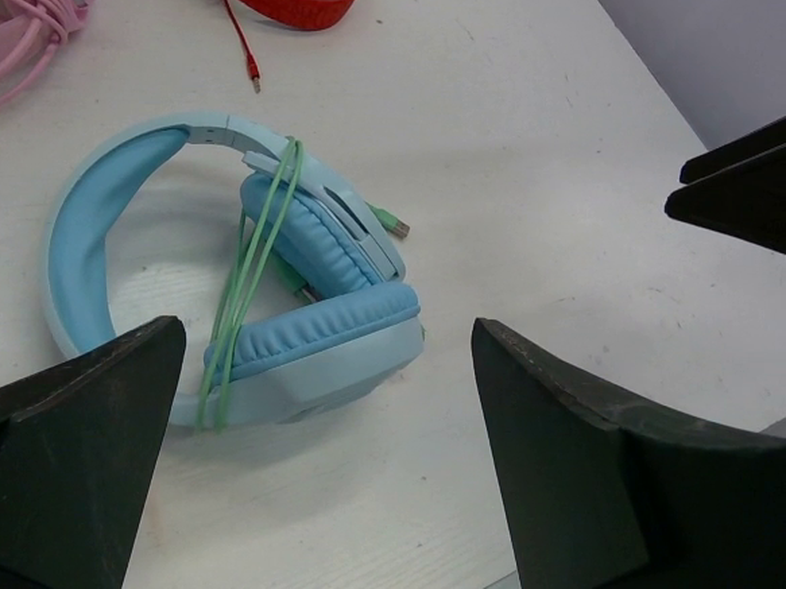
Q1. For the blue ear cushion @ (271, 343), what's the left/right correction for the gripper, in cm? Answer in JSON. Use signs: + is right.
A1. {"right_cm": -2.8}

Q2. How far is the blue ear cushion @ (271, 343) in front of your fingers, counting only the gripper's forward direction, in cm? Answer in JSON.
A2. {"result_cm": 4.7}

